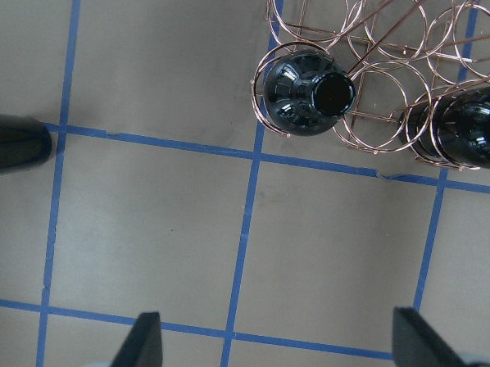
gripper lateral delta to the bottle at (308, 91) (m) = right: 0.026
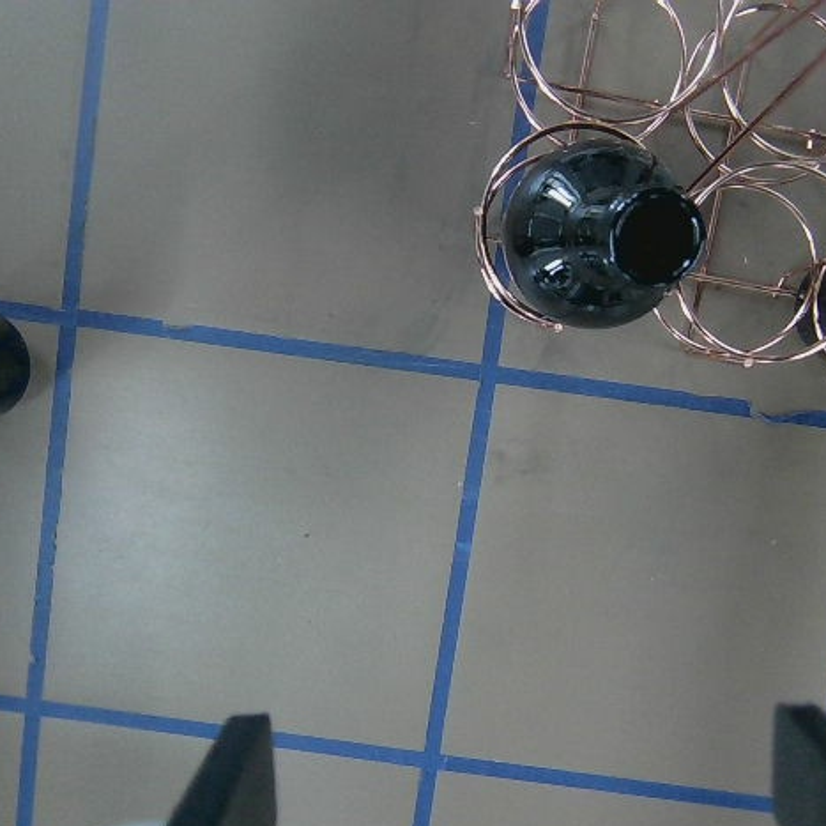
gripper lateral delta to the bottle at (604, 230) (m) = right: 0.028
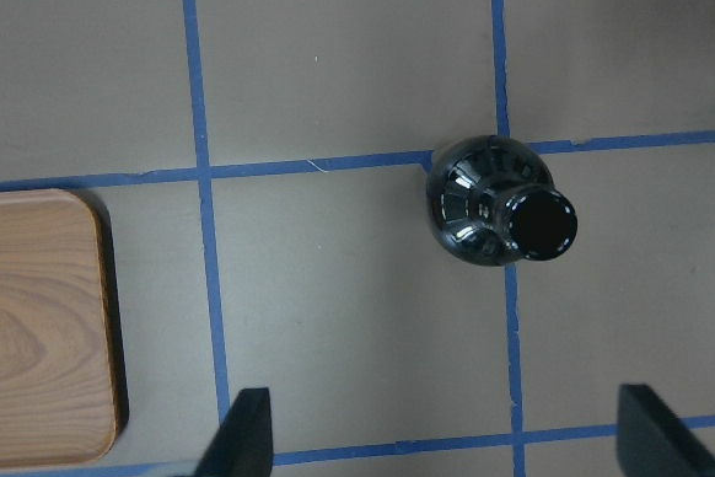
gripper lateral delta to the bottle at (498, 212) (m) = right: 0.028
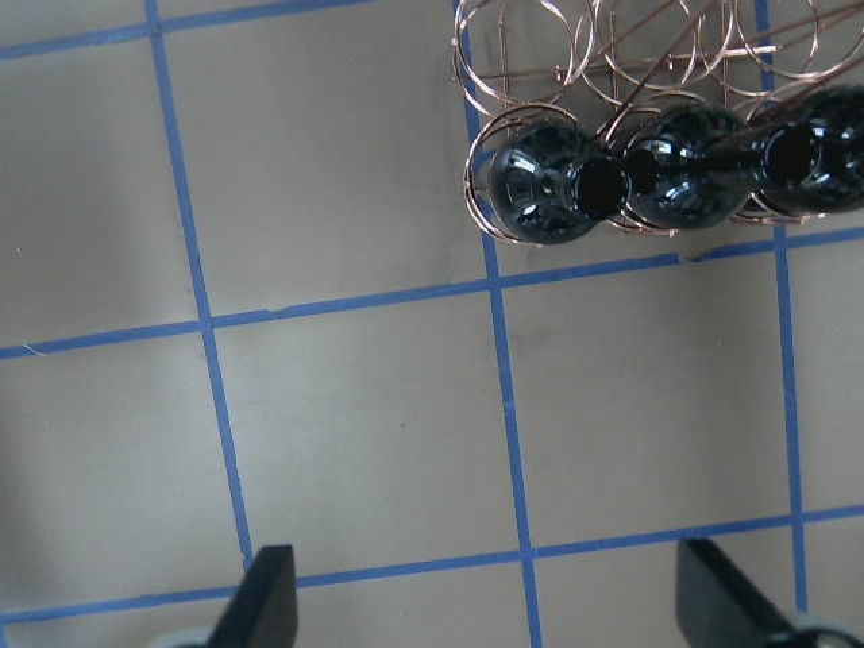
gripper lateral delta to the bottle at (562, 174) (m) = right: 0.043
